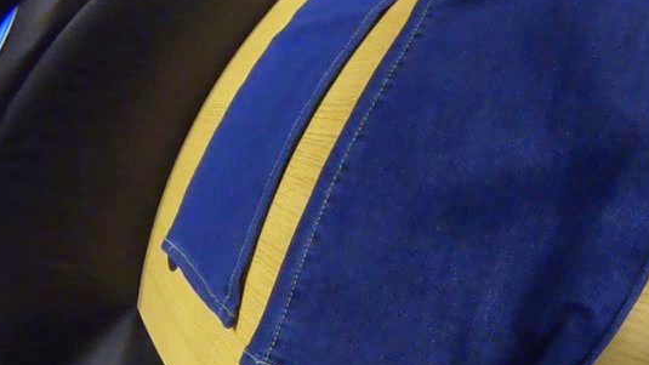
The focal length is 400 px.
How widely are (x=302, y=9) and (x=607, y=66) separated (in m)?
0.321

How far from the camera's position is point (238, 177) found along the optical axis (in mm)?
302

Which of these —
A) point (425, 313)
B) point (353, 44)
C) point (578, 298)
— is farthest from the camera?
point (353, 44)

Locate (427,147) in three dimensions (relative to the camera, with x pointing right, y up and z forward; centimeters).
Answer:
(4.4, 1.8, 16.5)

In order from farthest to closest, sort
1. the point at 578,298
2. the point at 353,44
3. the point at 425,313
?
1. the point at 353,44
2. the point at 425,313
3. the point at 578,298

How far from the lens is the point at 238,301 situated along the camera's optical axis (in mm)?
251

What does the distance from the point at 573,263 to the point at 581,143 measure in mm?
50

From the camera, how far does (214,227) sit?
0.308 m

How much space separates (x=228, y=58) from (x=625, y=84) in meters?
0.489

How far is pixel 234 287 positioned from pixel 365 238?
0.127 meters

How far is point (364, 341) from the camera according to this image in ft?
0.513

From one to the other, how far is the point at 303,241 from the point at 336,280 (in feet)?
0.118

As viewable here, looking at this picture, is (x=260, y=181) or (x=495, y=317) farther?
(x=260, y=181)

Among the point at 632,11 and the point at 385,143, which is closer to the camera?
the point at 632,11

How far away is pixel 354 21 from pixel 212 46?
0.288 meters

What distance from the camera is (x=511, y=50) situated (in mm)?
153

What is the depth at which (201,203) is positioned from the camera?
0.345 meters

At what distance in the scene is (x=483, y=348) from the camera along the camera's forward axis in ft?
0.370

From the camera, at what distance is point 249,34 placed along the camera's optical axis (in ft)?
1.630

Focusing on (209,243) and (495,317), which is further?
(209,243)

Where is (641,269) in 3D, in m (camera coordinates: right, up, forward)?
(0.091, -0.027, 0.082)

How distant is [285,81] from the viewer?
30.8 cm

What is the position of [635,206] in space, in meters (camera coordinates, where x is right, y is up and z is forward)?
(0.093, -0.005, 0.090)
